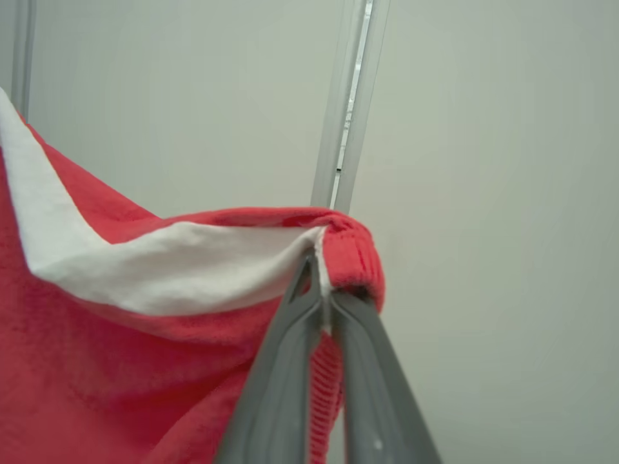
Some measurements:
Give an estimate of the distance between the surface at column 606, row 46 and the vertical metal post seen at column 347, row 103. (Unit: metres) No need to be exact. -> Just about 0.40 m.
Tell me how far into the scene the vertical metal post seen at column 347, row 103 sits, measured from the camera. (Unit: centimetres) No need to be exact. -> It's roughly 58 cm from the lens.
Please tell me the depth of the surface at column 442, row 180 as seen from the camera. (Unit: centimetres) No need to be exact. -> Estimated at 53 cm.
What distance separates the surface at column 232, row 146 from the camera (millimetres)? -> That's 664 mm.
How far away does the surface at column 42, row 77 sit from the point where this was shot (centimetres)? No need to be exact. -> About 86 cm.
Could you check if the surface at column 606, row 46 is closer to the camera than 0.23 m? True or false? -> False
